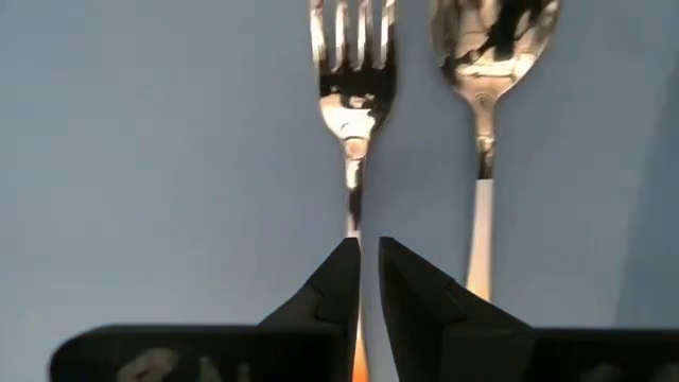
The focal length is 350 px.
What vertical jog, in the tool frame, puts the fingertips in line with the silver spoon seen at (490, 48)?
up by 6 cm

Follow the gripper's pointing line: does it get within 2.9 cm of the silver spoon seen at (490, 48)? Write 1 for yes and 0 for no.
0

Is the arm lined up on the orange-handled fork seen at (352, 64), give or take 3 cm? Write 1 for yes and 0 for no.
0

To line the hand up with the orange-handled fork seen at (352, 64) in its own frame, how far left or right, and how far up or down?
left by 1 cm, then up by 6 cm

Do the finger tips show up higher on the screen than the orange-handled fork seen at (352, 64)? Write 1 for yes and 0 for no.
0

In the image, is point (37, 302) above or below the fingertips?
below

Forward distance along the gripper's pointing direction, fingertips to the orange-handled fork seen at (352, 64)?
2 cm

